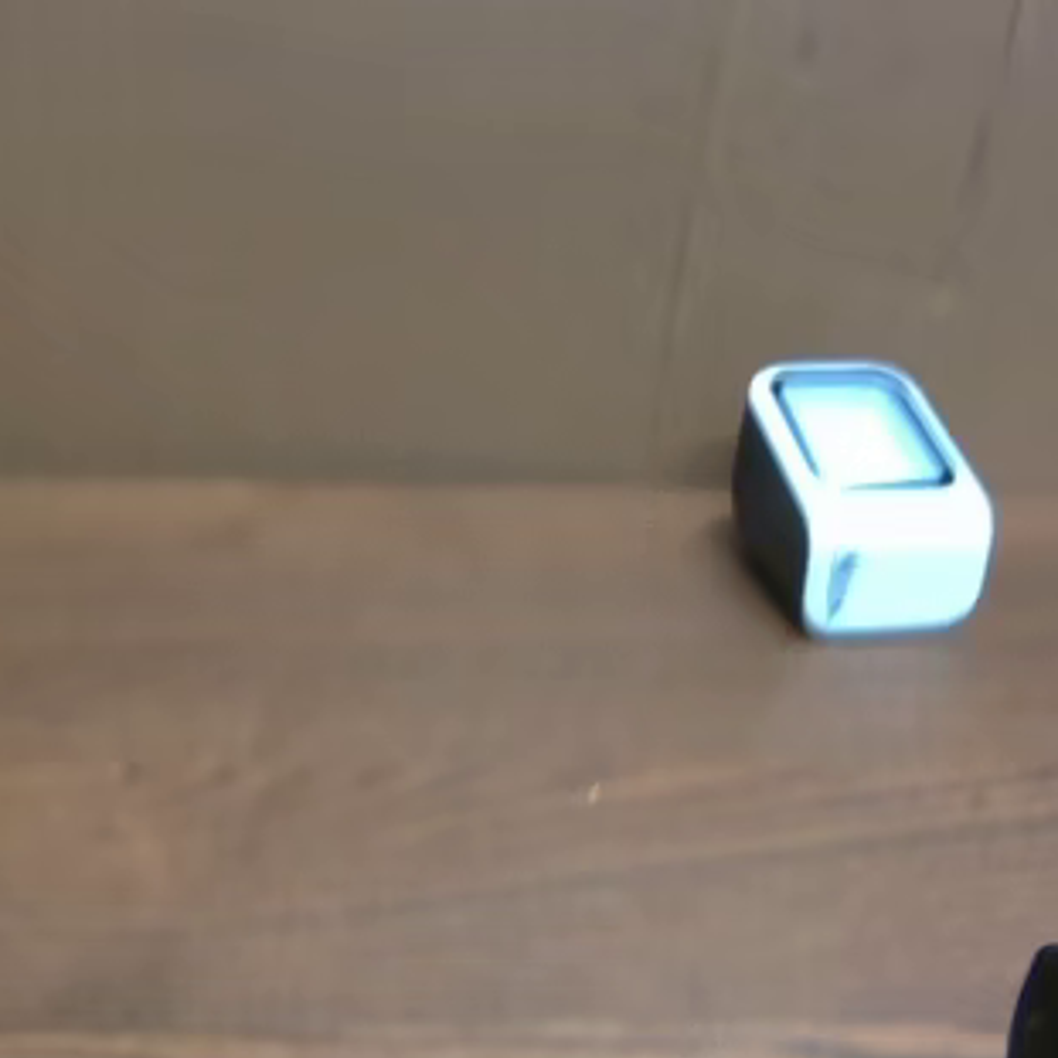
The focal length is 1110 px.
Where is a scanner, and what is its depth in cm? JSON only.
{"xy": [865, 501], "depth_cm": 49.5}
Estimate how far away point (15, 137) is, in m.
0.567
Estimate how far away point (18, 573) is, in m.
0.546
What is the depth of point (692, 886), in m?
0.379
